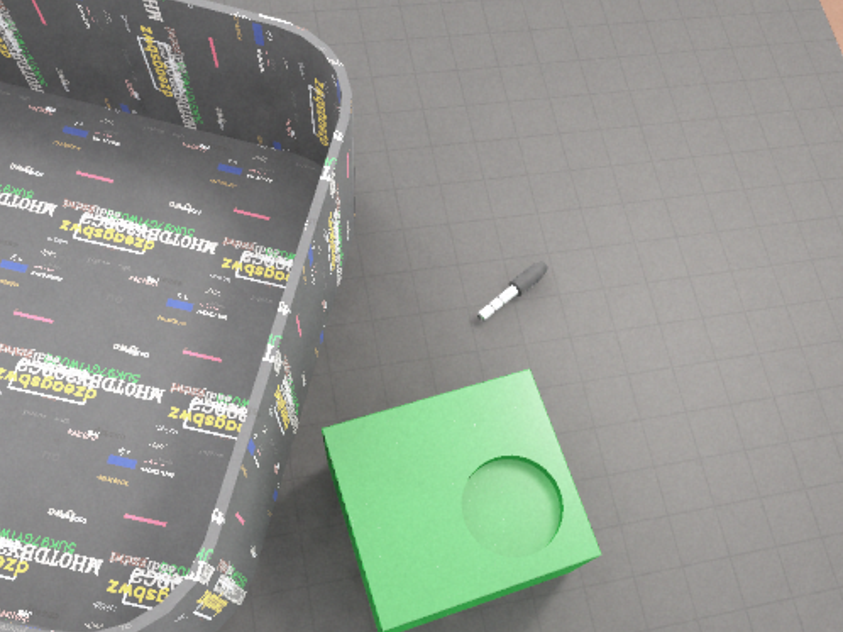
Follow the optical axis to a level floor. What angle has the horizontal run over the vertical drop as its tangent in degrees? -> roughly 25 deg
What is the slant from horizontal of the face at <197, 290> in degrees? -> roughly 0 deg
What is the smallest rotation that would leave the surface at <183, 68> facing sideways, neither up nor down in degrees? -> roughly 0 deg
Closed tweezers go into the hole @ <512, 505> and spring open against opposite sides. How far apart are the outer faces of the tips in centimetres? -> roughly 5 cm
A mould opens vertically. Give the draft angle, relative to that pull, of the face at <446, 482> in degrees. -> roughly 90 deg
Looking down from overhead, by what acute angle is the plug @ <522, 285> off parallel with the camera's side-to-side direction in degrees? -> roughly 42 deg
